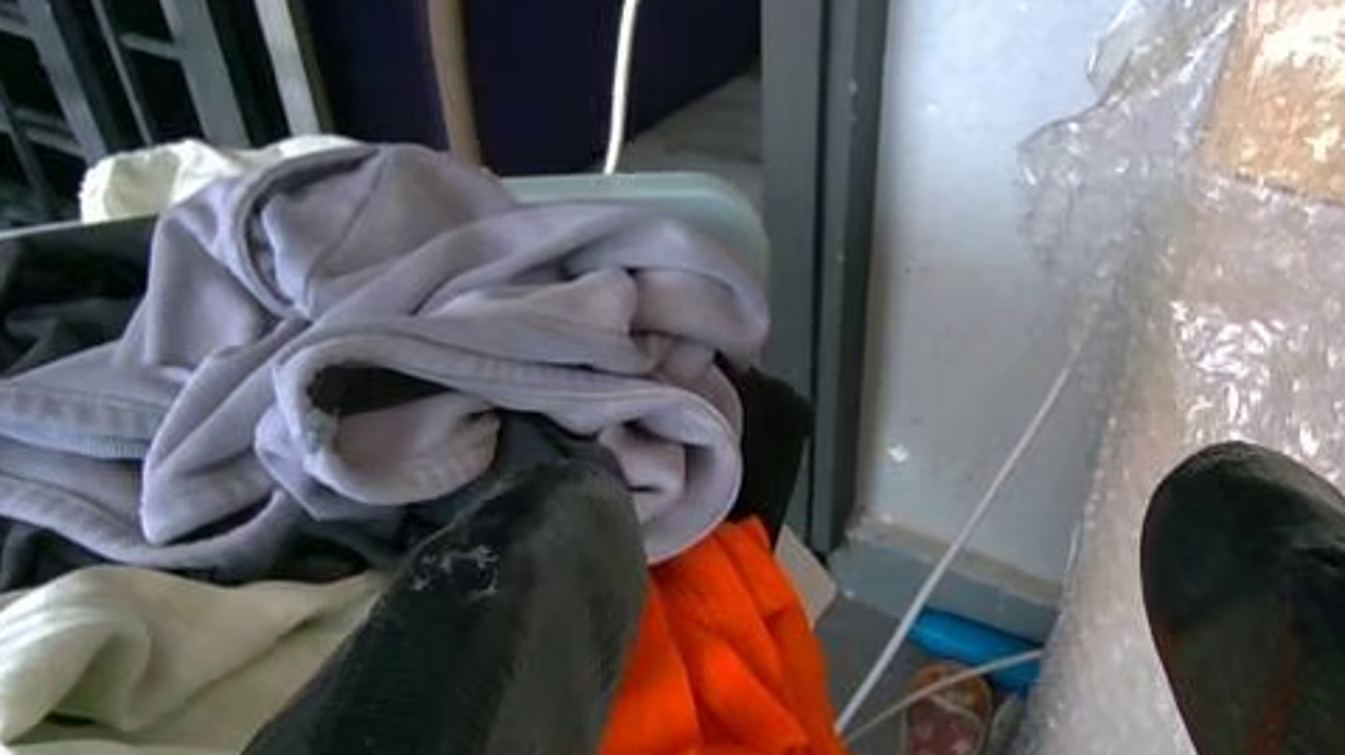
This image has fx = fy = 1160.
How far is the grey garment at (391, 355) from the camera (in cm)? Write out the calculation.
Real size ≈ 21.7 cm
Edges: (61, 361), (757, 349)
Size in the image = √((757 − 61)² + (361 − 349)²) = 696 px
Distance from the camera = focal length × real size ÷ size in the image = 1160 × 21.7 ÷ 696 = 36.2 cm
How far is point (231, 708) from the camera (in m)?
0.258
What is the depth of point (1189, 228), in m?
0.282
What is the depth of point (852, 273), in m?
0.980
